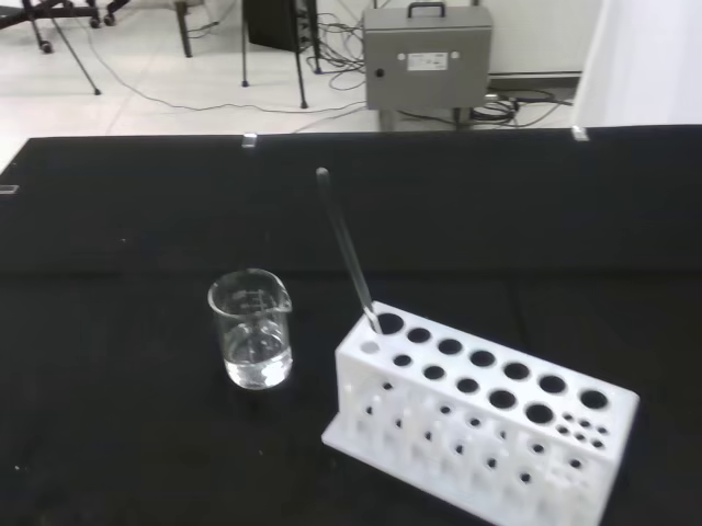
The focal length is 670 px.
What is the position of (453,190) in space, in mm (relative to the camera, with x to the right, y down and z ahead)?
(134, -101, 907)

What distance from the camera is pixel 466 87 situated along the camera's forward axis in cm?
243.8

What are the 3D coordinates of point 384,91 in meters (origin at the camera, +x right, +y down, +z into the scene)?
(0.110, -0.635, 2.460)

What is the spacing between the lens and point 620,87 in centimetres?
128.4

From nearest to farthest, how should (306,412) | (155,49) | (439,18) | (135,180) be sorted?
1. (306,412)
2. (135,180)
3. (439,18)
4. (155,49)

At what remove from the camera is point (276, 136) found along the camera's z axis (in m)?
1.04

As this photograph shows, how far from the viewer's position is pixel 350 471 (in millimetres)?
571

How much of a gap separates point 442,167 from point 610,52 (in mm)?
537

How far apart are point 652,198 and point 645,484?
0.44 meters

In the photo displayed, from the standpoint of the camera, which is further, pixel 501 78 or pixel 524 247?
pixel 501 78

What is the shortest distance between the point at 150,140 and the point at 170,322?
0.42 m

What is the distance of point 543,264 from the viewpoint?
779mm

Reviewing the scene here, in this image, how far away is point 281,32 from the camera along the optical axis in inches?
123.34

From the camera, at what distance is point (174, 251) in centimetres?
81.8

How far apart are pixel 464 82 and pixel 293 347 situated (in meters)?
1.95

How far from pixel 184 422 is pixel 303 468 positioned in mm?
123

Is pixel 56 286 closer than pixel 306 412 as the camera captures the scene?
No

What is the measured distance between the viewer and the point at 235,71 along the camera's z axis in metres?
3.01

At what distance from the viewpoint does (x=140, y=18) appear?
3.57 metres

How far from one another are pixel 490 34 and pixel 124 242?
1.83 m

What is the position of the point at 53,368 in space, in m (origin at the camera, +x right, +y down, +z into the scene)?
(-0.299, 0.104, 0.672)

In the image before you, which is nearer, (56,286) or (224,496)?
(224,496)

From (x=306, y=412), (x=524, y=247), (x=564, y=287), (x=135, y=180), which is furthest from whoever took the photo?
(x=135, y=180)
